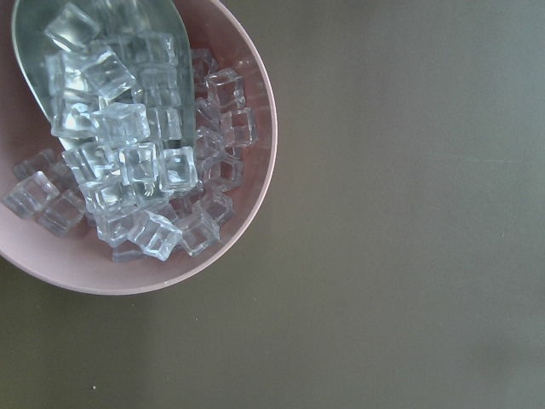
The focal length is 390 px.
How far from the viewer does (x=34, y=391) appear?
1.139 ft

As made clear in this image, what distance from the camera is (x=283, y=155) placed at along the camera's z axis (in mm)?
335

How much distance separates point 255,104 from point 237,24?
0.179 feet

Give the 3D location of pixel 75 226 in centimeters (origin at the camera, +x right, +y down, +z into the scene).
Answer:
(-14.5, 1.7, 28.8)

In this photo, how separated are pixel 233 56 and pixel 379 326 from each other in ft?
0.861

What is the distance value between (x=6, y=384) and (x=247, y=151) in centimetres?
29.8

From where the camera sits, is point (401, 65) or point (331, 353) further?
point (331, 353)

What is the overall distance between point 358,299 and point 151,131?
23.0 centimetres

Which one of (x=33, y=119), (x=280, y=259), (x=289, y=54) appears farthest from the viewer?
(x=280, y=259)

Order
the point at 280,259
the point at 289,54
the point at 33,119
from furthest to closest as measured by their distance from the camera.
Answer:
the point at 280,259 > the point at 289,54 > the point at 33,119

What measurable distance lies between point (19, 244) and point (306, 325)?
0.234 meters

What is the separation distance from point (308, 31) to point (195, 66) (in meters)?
0.105

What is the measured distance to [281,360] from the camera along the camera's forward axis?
358mm

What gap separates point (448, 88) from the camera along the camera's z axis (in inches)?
13.26

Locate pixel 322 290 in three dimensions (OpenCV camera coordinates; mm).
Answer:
(44, 78, 352)

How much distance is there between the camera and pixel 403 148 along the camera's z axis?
1.118 ft

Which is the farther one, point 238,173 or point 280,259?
point 280,259

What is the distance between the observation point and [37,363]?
0.344 meters

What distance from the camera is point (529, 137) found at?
0.346 metres

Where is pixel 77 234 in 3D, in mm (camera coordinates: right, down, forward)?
(-144, 23, 289)

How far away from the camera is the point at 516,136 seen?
0.346 meters

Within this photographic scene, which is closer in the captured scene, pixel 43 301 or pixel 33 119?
pixel 33 119

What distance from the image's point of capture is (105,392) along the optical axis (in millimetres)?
351
